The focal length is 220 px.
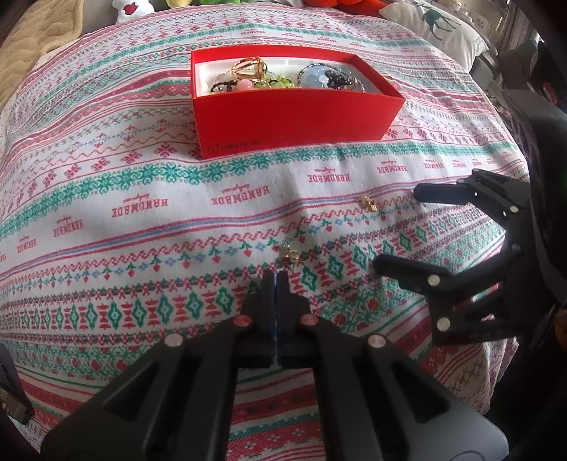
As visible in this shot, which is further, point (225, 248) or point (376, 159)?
point (376, 159)

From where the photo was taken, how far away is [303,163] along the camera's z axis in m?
0.160

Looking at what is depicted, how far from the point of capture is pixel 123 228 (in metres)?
0.113

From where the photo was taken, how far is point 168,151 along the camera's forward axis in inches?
5.62

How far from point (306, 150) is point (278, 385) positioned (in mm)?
163

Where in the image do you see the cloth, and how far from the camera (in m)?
(106, 199), 0.113 m

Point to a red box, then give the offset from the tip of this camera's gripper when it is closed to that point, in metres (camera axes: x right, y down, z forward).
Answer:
[294, 116], offset (0.015, -0.110, 0.010)

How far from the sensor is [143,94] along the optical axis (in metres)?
0.168

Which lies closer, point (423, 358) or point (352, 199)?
point (423, 358)

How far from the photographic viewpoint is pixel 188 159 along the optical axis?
149 millimetres

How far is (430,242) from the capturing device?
142 millimetres

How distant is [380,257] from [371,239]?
1.8cm

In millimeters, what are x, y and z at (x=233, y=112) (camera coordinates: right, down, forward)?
(-26, -70, 123)

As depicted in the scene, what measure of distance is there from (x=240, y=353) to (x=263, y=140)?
0.456ft

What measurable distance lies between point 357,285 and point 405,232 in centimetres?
6.8

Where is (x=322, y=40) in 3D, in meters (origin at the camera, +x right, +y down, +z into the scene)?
(0.087, -0.329, 0.282)

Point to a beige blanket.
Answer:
[31,60]

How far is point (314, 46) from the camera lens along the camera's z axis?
0.885 ft

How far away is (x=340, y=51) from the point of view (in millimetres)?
169
